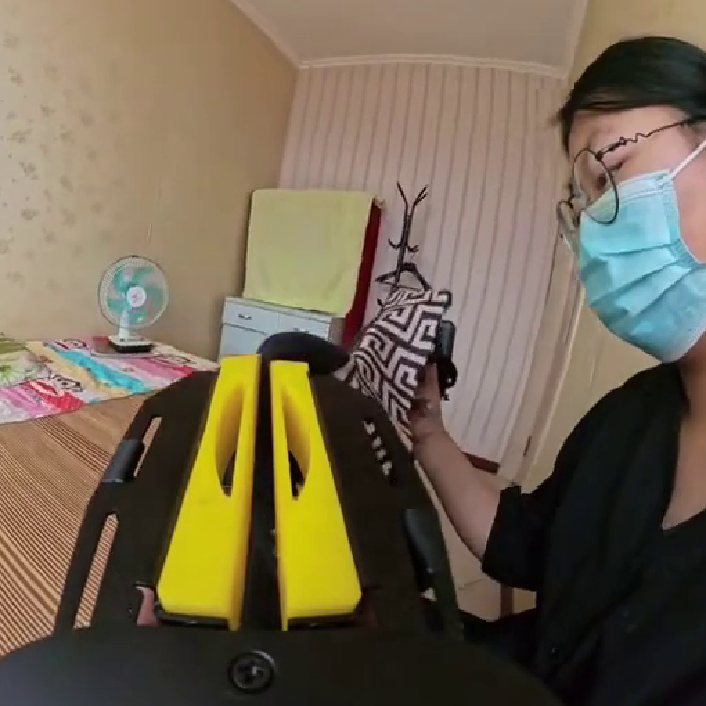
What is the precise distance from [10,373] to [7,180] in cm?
96.9

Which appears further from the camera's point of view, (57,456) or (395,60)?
(395,60)

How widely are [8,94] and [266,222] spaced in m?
2.209

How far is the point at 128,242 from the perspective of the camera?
2058 millimetres

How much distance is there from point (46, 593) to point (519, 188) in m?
3.410

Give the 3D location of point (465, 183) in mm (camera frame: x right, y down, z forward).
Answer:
(925, -1321, 2909)

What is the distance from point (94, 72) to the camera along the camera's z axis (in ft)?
4.943

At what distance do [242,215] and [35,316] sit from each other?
1.851 m

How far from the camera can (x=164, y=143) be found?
210.0 centimetres

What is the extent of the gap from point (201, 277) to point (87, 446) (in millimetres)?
2014

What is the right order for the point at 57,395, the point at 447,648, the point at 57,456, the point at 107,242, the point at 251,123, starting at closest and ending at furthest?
1. the point at 447,648
2. the point at 57,456
3. the point at 57,395
4. the point at 107,242
5. the point at 251,123

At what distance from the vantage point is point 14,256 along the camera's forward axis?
1.413 meters

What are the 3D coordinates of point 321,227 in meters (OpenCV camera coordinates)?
(-0.227, -0.997, 3.024)

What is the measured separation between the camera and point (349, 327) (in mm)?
2945

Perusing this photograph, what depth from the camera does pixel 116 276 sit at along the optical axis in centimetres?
181.5

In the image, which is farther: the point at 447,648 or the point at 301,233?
the point at 301,233

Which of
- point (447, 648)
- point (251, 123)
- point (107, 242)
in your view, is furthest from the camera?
point (251, 123)

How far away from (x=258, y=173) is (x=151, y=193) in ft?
3.726

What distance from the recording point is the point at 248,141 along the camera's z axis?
2808 millimetres

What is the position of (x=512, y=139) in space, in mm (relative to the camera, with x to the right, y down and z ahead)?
(1325, -1667, 2760)

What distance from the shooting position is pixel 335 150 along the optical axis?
3.182 meters

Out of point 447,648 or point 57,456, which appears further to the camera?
point 57,456

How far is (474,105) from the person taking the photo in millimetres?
2824
